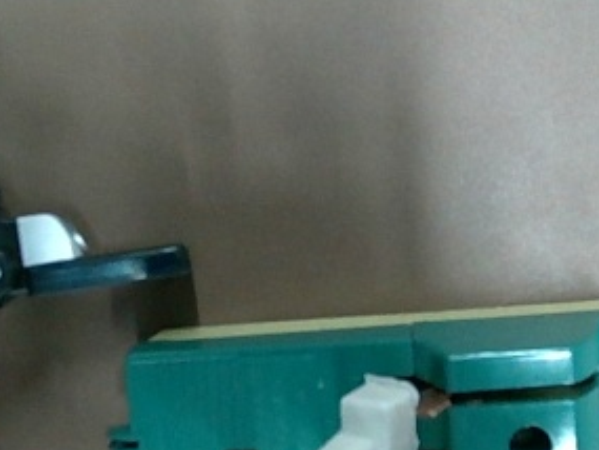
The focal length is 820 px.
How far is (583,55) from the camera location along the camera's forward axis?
20.6 cm

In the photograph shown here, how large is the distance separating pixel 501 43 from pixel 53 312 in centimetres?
14.0

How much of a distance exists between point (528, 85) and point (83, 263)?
0.121 metres

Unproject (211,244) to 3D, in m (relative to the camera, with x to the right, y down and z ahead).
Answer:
(-0.023, 0.005, 0.221)

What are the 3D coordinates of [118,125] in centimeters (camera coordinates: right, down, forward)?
(-4.8, -2.7, 22.3)

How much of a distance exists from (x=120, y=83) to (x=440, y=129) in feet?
0.282

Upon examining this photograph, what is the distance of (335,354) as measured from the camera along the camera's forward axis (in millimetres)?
184

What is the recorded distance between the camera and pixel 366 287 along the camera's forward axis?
0.706 feet

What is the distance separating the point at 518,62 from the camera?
0.682 ft

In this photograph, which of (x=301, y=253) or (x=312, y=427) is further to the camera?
(x=301, y=253)

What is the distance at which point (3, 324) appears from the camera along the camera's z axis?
0.229 meters

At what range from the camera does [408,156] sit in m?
0.213

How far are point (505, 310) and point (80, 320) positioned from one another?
113 millimetres

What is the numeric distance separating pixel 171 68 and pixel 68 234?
52 millimetres

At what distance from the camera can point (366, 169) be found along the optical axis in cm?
21.4

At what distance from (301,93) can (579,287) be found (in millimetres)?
89

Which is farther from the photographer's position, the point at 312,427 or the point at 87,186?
the point at 87,186

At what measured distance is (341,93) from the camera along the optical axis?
0.703ft

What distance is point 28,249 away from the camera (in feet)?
0.662

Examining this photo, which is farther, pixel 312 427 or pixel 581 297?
pixel 581 297

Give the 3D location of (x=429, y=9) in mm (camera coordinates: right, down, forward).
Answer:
(34, -57, 210)
